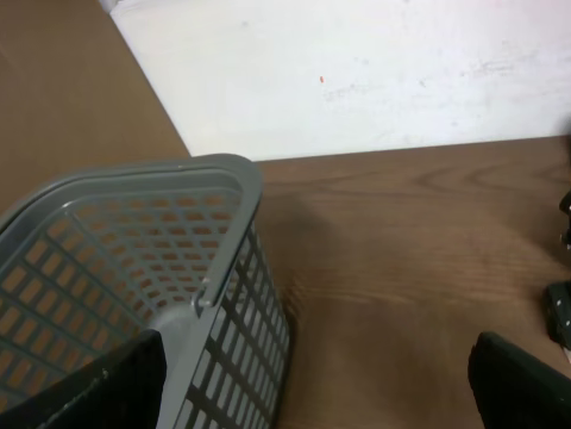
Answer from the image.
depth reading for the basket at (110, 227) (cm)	49.4
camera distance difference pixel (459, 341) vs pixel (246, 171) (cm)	9.9
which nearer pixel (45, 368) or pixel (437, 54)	pixel (45, 368)
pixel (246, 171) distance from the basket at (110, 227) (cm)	22.6
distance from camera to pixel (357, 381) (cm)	47.4
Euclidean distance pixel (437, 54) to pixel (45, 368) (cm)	69.7
